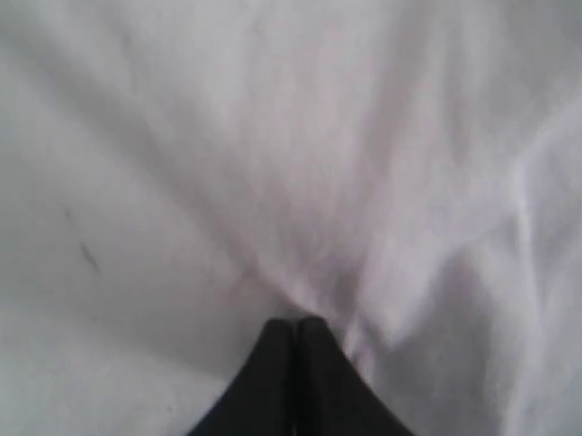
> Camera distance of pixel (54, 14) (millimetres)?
107
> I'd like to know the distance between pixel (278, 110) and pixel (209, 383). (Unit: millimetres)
60
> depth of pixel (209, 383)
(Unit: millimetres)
119
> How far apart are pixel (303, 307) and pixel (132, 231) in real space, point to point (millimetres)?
39
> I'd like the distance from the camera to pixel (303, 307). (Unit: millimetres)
118
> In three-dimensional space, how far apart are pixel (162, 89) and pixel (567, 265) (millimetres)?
84
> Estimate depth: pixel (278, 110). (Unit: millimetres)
104
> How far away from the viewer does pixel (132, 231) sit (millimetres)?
114
